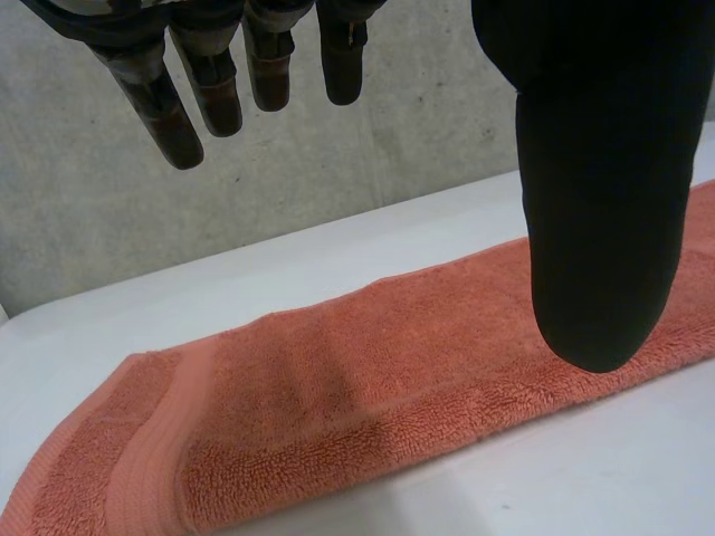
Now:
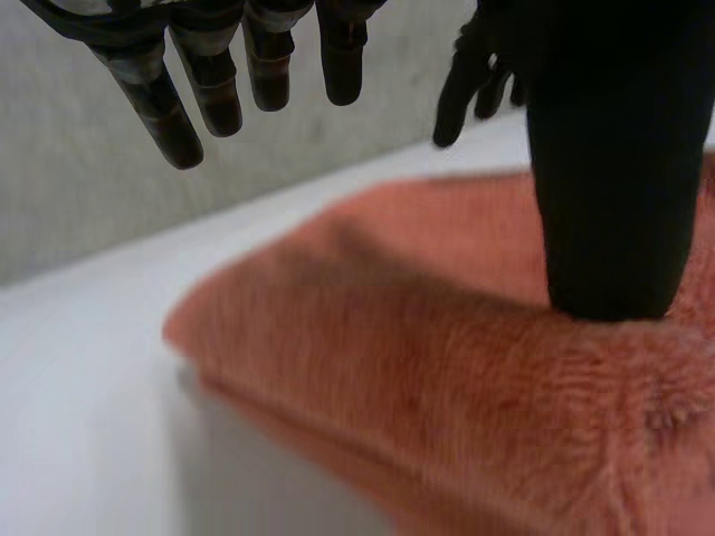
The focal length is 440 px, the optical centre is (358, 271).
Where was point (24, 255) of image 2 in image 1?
[249, 224]
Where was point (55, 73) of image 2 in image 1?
[292, 82]
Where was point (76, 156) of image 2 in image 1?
[296, 148]
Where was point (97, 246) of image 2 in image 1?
[300, 222]
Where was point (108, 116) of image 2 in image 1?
[324, 117]
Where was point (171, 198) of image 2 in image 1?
[360, 187]
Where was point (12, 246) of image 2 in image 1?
[243, 216]
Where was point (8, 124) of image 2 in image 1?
[255, 121]
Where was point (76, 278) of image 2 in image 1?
[292, 246]
